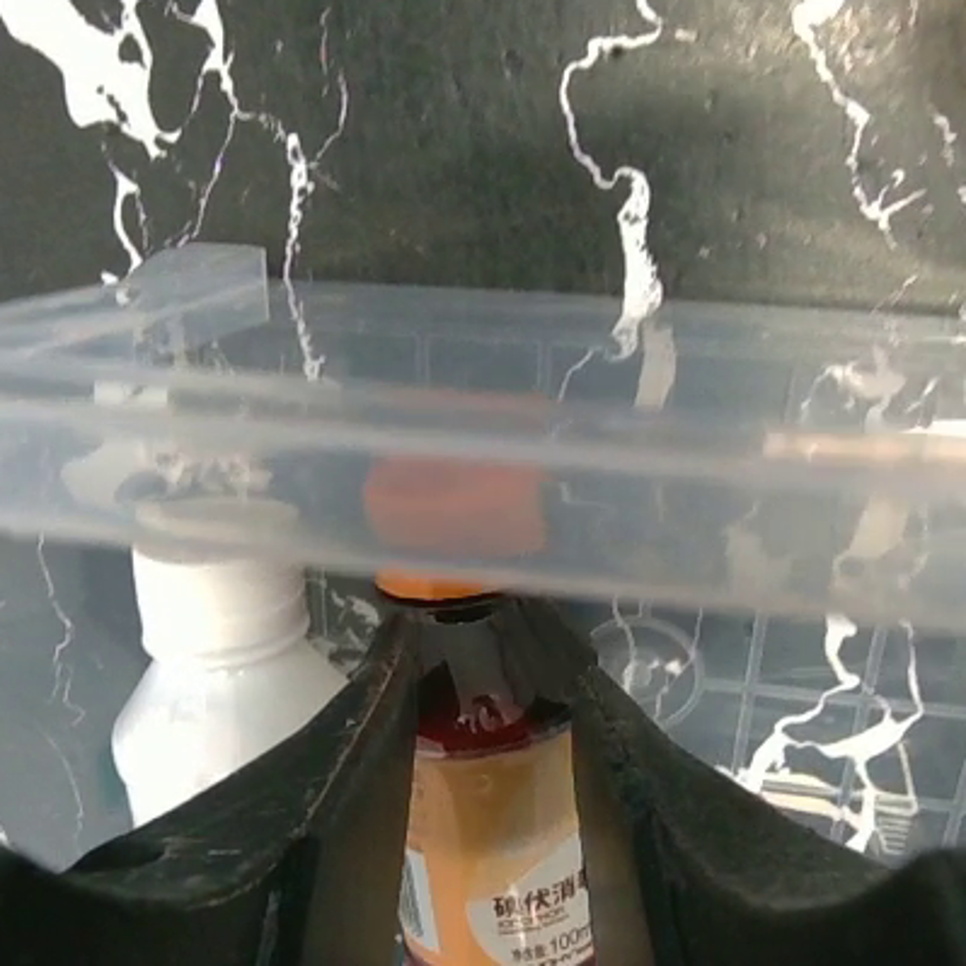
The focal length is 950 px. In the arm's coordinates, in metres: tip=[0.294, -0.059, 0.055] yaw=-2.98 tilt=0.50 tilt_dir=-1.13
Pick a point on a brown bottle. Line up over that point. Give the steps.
Brown bottle: pixel (497, 909)
Going straight down, the gripper lands at: (496, 673)
Gap right in the picture ≈ 0.001 m
Gap up in the picture ≈ -0.041 m
Picture right, in the arm's axes = (cos(yaw), sin(yaw)) = (cos(-2.98), sin(-2.98)) = (-0.987, -0.161)
Picture up, in the arm's axes = (-sin(yaw), cos(yaw)) = (0.161, -0.987)
Move = gap right × picture right + gap up × picture up = 0.001 × (-0.987, -0.161) + (-0.041) × (0.161, -0.987) = (-0.008, 0.040) m
Target = tip + move = (0.294, -0.059) + (-0.008, 0.040) = (0.286, -0.019) m
Length of the move = √((-0.008)² + 0.040²) = 0.041 m
Lined up to begin with (within 0.02 m)? 0.041 ≥ 0.02, so no
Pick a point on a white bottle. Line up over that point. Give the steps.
White bottle: pixel (238, 679)
Going straight down, the gripper lands at: (496, 673)
Gap right in the picture ≈ -0.046 m
Gap up in the picture ≈ -0.007 m
Picture right, in the arm's axes = (cos(yaw), sin(yaw)) = (cos(-2.98), sin(-2.98)) = (-0.987, -0.161)
Picture up, in the arm's axes = (-sin(yaw), cos(yaw)) = (0.161, -0.987)
Move = gap right × picture right + gap up × picture up = -0.046 × (-0.987, -0.161) + (-0.007) × (0.161, -0.987) = (0.044, 0.014) m
Target = tip + move = (0.294, -0.059) + (0.044, 0.014) = (0.338, -0.045) m
Length of the move = √(0.044² + 0.014²) = 0.046 m
Lined up to begin with (within 0.02 m)? 0.046 ≥ 0.02, so no
